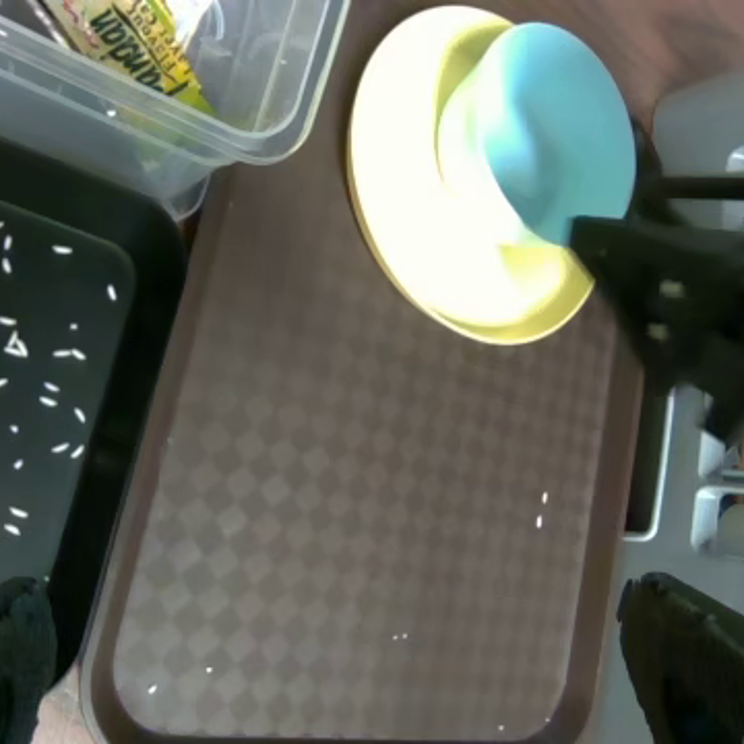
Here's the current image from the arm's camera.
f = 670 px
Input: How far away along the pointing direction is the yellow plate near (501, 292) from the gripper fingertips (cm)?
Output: In the gripper's forward direction, the gap from the tips to the yellow plate near (501, 292) measures 29.4 cm.
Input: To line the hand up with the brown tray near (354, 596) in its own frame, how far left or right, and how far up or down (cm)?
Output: To center the brown tray near (354, 596) on the tool axis, the gripper moves 1.0 cm to the right and 17.2 cm down.
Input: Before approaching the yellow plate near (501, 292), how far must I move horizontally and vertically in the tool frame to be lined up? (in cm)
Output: Aligning the claw with the yellow plate near (501, 292) in the gripper's own frame takes 9.4 cm to the right and 5.5 cm down.
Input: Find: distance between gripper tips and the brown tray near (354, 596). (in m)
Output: Distance from the claw tips to the brown tray near (354, 596) is estimated at 0.249 m.
